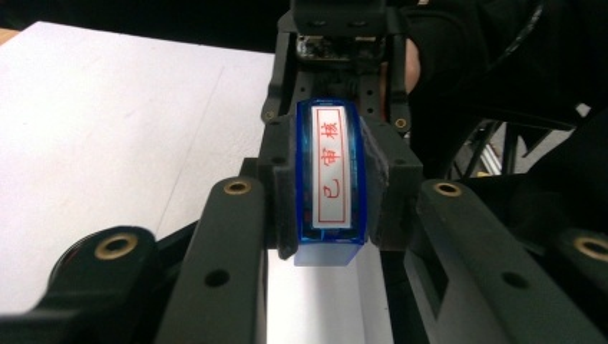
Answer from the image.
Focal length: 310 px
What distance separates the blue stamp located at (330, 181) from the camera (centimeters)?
The depth is 10.7 cm.
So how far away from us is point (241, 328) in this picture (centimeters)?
About 4.5 cm.
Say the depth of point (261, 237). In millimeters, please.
Around 64 mm.
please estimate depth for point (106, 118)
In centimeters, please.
Maybe 35.7 cm.
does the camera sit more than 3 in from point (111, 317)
no
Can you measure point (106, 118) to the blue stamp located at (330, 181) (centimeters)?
Approximately 35.1 cm.
